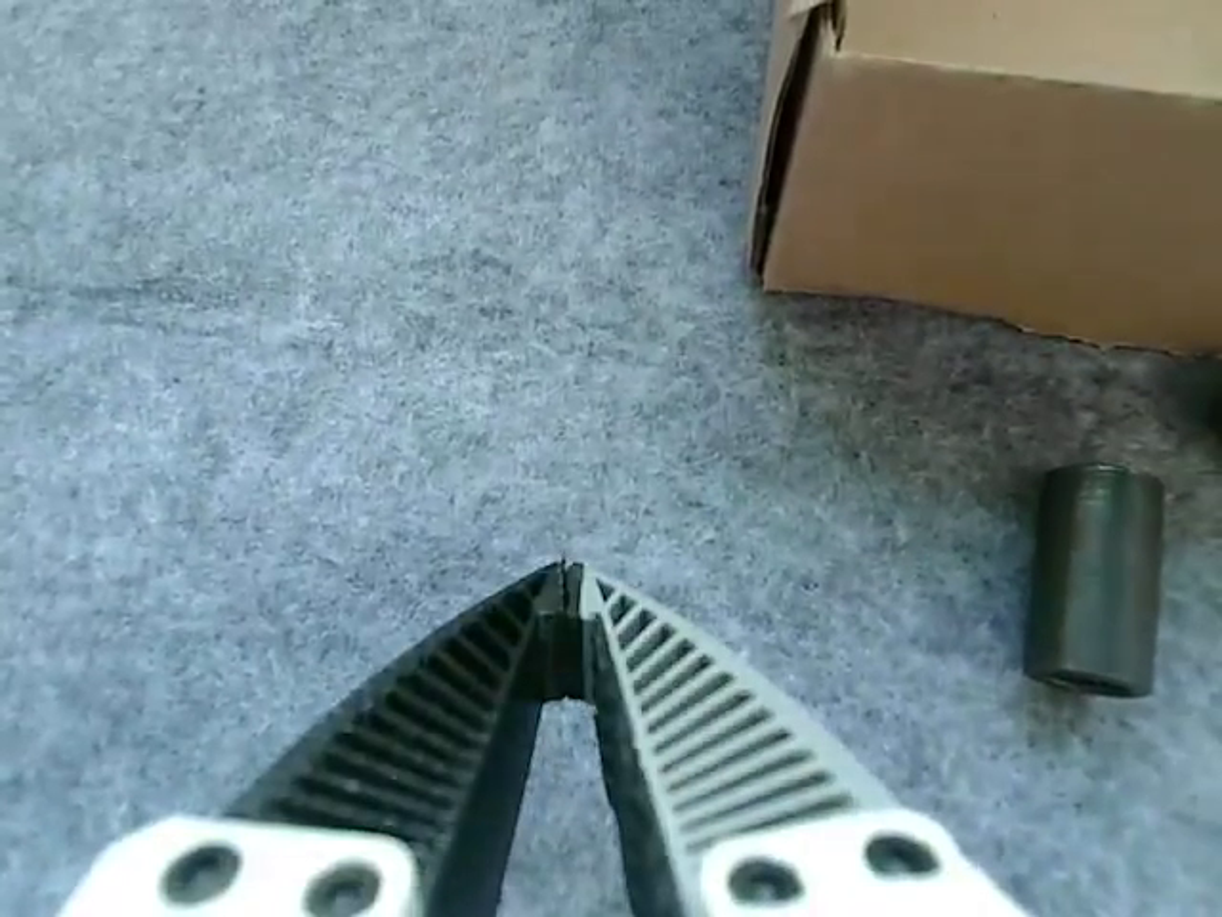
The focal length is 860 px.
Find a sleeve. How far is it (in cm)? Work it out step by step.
Location: (1096, 572)
Endpoints: (1086, 690), (1105, 465)
Span in the image = sqrt((1105 - 1086)^2 + (690 - 465)^2) = 226 px
Actual span: about 3.5 cm
Distance from the camera = focal length * actual span / span in the image = 860 * 3.5 / 226 = 13.3 cm
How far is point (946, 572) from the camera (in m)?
0.14
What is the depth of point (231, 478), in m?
0.15
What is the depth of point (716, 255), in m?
0.17
